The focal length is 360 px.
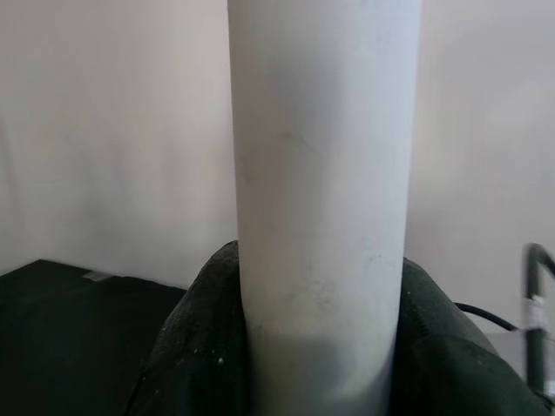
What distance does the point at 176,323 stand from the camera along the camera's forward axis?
6.1cm

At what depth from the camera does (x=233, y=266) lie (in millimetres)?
73

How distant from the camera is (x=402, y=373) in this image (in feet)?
0.204

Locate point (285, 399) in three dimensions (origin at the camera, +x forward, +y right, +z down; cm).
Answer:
(6.4, 0.1, 3.5)

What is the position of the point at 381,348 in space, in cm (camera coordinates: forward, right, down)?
(6.3, 1.8, 2.5)

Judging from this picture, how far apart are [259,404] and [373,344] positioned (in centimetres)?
2.6

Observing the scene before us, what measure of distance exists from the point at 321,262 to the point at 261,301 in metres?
0.014

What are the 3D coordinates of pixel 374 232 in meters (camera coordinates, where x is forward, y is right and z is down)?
(0.058, 0.016, 0.004)

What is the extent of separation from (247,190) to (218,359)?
28mm

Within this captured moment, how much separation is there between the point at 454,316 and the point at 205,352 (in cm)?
4.3

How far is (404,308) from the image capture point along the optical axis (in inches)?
2.61

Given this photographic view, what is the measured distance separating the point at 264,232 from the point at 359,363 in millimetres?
28

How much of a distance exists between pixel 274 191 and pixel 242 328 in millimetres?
27

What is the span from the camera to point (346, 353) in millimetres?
60

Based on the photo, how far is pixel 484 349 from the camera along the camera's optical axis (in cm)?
5.6

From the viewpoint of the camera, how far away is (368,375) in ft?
0.205

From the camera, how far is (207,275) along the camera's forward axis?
72mm

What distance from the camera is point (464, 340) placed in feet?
0.187
